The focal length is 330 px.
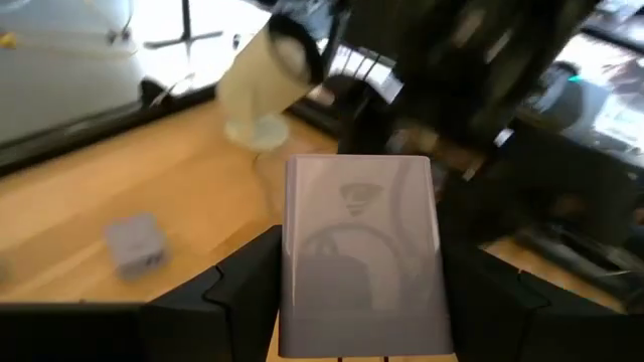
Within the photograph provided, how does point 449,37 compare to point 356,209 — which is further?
point 449,37

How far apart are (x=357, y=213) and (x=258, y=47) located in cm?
38.9

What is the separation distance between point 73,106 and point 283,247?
2224 millimetres

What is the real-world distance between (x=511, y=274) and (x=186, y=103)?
57.0cm

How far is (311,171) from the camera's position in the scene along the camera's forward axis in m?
0.095

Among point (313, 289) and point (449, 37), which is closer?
point (313, 289)

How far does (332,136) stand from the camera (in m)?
0.587

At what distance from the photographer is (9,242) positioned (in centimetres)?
31.9

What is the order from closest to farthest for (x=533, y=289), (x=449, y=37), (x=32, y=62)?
(x=533, y=289) → (x=449, y=37) → (x=32, y=62)

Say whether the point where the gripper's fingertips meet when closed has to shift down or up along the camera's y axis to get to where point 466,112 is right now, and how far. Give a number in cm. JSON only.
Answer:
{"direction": "up", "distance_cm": 5.5}

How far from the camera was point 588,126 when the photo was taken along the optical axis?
0.718 m

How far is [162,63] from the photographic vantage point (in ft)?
7.668

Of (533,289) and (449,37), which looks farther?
(449,37)

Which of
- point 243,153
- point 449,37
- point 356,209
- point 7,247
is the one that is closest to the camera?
point 356,209

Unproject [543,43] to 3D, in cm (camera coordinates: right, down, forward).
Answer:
(10.7, -6.8, 15.7)

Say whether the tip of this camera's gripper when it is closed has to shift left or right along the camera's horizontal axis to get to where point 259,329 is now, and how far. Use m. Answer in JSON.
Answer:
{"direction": "left", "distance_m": 0.026}

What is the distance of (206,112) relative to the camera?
1.842 feet

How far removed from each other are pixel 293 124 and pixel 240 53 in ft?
0.563

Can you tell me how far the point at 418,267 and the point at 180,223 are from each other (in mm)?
357

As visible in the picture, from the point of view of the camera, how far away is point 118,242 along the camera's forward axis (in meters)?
0.318

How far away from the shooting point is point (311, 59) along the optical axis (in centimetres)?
46.2

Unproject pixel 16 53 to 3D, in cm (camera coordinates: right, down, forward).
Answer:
(-191.3, -80.9, 200.5)

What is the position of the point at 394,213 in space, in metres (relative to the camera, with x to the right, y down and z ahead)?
(0.020, 0.008, 0.092)

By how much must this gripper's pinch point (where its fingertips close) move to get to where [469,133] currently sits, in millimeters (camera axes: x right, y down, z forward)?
(64, -45, 57)

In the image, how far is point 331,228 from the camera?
0.089 meters

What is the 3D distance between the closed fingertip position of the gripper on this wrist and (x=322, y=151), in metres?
0.454

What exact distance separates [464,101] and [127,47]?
2.861m
